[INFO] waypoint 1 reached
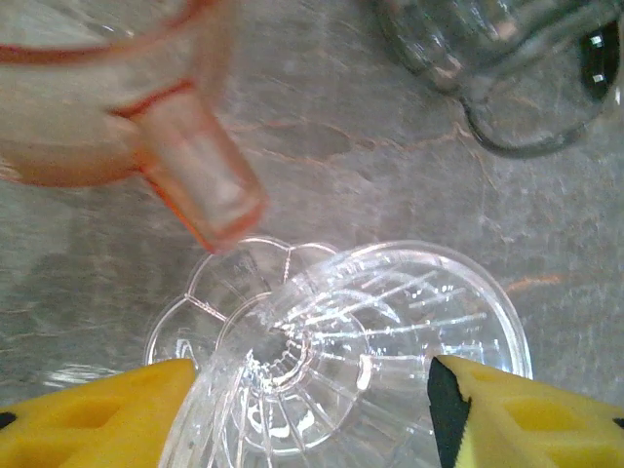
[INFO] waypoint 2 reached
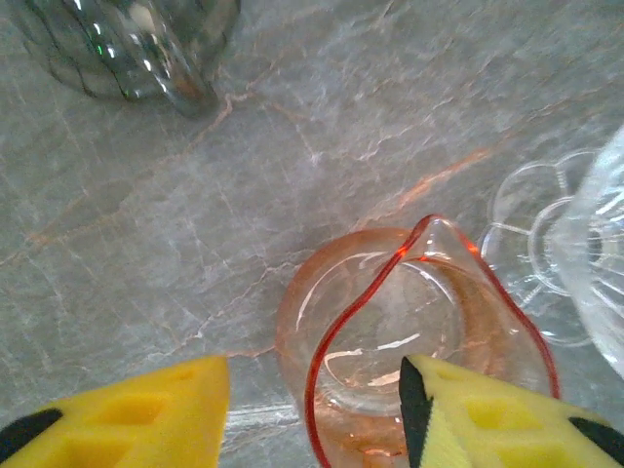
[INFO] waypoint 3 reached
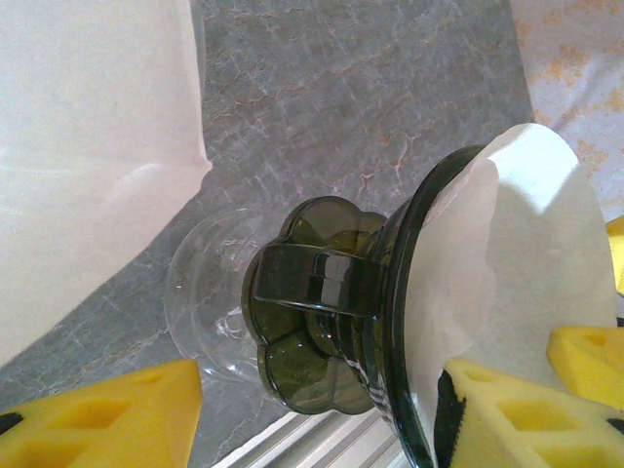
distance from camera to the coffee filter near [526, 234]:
0.112 meters
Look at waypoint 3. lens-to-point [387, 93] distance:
0.356 meters
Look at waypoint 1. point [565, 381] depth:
0.270 meters
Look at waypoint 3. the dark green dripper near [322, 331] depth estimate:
0.157 meters
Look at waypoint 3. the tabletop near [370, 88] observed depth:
0.343 meters
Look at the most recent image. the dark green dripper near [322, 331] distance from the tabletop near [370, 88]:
0.258 meters
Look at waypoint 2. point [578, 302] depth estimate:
0.196 meters
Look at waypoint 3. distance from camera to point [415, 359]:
0.088 meters
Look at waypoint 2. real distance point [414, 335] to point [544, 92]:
0.143 meters
